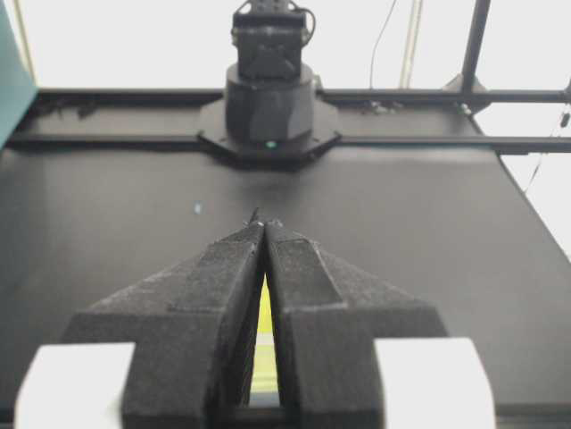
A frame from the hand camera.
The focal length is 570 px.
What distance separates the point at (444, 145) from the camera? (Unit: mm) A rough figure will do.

868 mm

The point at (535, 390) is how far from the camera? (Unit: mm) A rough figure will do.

467 mm

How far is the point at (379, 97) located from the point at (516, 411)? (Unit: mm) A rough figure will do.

673 mm

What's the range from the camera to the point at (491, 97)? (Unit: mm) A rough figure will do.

1043 mm

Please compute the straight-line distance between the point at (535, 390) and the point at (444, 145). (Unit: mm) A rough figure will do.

474 mm

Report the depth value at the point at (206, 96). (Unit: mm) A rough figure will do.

1016 mm

